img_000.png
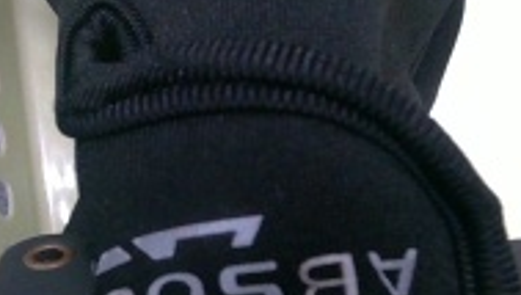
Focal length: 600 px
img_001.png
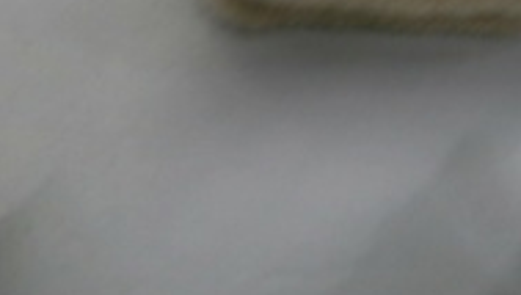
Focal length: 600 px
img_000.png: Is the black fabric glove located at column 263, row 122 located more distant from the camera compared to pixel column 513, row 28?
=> No
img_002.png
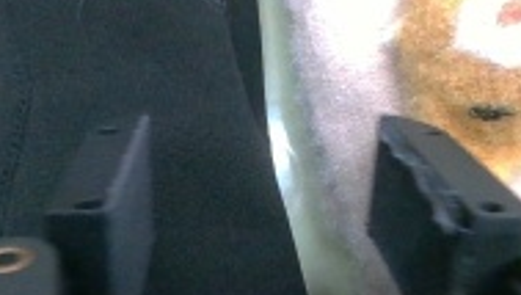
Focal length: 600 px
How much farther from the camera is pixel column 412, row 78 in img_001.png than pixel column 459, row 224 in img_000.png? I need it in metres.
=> 0.057 meters
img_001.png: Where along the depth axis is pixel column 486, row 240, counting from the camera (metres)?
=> 0.112 meters
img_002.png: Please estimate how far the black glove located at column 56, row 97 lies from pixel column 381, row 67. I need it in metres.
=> 0.063 meters
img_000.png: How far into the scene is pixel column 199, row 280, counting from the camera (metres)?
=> 0.063 meters
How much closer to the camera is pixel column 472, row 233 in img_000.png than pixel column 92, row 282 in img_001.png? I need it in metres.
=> 0.031 meters
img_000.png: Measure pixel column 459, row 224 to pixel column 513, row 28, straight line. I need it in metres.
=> 0.100 meters
